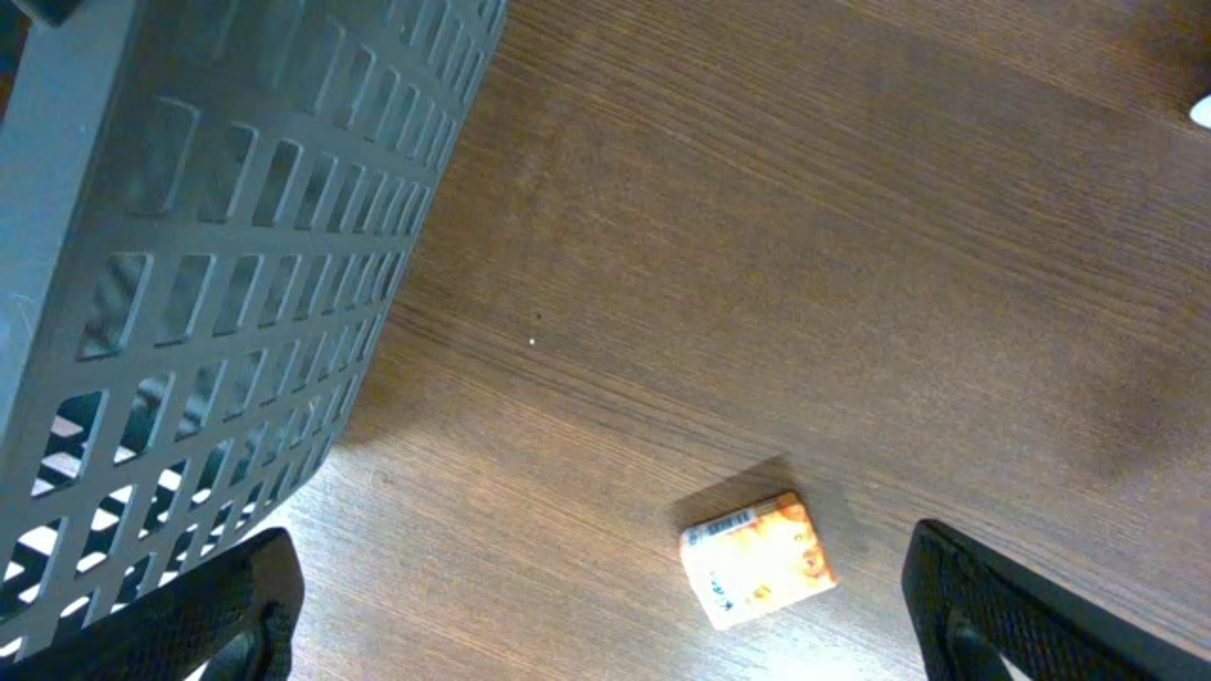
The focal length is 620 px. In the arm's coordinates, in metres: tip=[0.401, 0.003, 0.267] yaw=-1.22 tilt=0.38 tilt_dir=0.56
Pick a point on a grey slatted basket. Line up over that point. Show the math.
Grey slatted basket: pixel (229, 133)
Where the gripper would land: (645, 362)
Gap right in the picture ≈ -0.100 m
Gap up in the picture ≈ 0.080 m
Picture right, in the arm's axes = (cos(yaw), sin(yaw)) = (cos(-1.22), sin(-1.22)) = (0.344, -0.939)
Picture up, in the arm's axes = (-sin(yaw), cos(yaw)) = (0.939, 0.344)
Move = gap right × picture right + gap up × picture up = -0.100 × (0.344, -0.939) + 0.080 × (0.939, 0.344) = (0.041, 0.121) m
New position = tip + move = (0.401, 0.003) + (0.041, 0.121) = (0.442, 0.124) m
Length of the move = √(0.041² + 0.121²) = 0.128 m
Lined up before the move (within 0.02 m)? 0.128 ≥ 0.02, so no
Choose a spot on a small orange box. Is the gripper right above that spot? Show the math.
Small orange box: pixel (754, 560)
Where the gripper would land: (645, 362)
Gap right in the picture ≈ 0.064 m
Gap up in the picture ≈ -0.111 m
Picture right, in the arm's axes = (cos(yaw), sin(yaw)) = (cos(-1.22), sin(-1.22)) = (0.344, -0.939)
Picture up, in the arm's axes = (-sin(yaw), cos(yaw)) = (0.939, 0.344)
Move = gap right × picture right + gap up × picture up = 0.064 × (0.344, -0.939) + (-0.111) × (0.939, 0.344) = (-0.082, -0.098) m
New position = tip + move = (0.401, 0.003) + (-0.082, -0.098) = (0.319, -0.095) m
Length of the move = √((-0.082)² + (-0.098)²) = 0.128 m
Lined up (within 0.02 m)? 0.128 ≥ 0.02, so no
